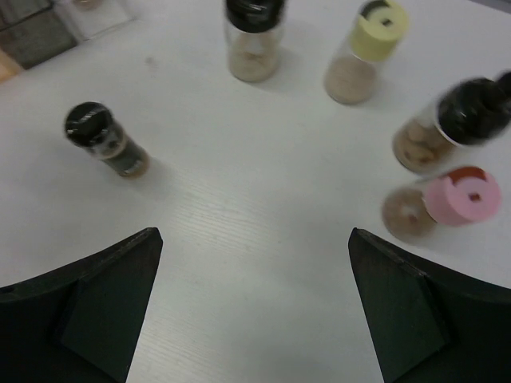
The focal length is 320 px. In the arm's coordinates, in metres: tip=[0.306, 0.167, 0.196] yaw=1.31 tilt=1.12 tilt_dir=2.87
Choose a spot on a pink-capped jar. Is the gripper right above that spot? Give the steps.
Pink-capped jar: pixel (464, 195)
Spot straight below the gripper: (251, 258)
Gap right in the image ≈ 0.170 m
Gap up in the image ≈ 0.043 m
Image right, in the arm's axes = (cos(yaw), sin(yaw)) = (cos(1.31), sin(1.31)) = (0.258, 0.966)
Image up, in the arm's axes = (-sin(yaw), cos(yaw)) = (-0.966, 0.258)
Move = gap right × image right + gap up × image up = 0.170 × (0.258, 0.966) + 0.043 × (-0.966, 0.258) = (0.002, 0.175) m
Goal = tip + move = (0.306, 0.167) + (0.002, 0.175) = (0.308, 0.342) m
Distance to move = √(0.002² + 0.175²) = 0.175 m
Lined up (within 0.02 m)? 0.175 ≥ 0.02, so no
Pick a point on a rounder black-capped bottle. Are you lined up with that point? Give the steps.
Rounder black-capped bottle: pixel (91, 127)
Spot straight below the gripper: (251, 258)
Gap right in the image ≈ -0.132 m
Gap up in the image ≈ 0.098 m
Image right, in the arm's axes = (cos(yaw), sin(yaw)) = (cos(1.31), sin(1.31)) = (0.258, 0.966)
Image up, in the arm's axes = (-sin(yaw), cos(yaw)) = (-0.966, 0.258)
Move = gap right × image right + gap up × image up = -0.132 × (0.258, 0.966) + 0.098 × (-0.966, 0.258) = (-0.129, -0.102) m
Goal = tip + move = (0.306, 0.167) + (-0.129, -0.102) = (0.177, 0.065) m
Distance to move = √((-0.129)² + (-0.102)²) = 0.164 m
Lined up (within 0.02 m)? 0.164 ≥ 0.02, so no
